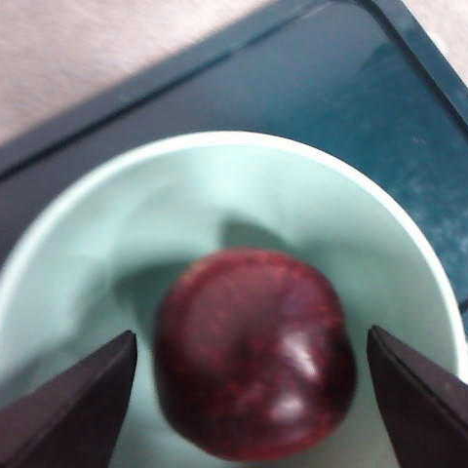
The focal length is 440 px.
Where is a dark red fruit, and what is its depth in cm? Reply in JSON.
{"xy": [256, 363], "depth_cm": 10.4}
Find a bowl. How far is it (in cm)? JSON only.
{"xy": [87, 275], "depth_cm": 13.7}
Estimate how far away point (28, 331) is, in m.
0.115
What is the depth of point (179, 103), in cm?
18.1
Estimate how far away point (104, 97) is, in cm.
17.5
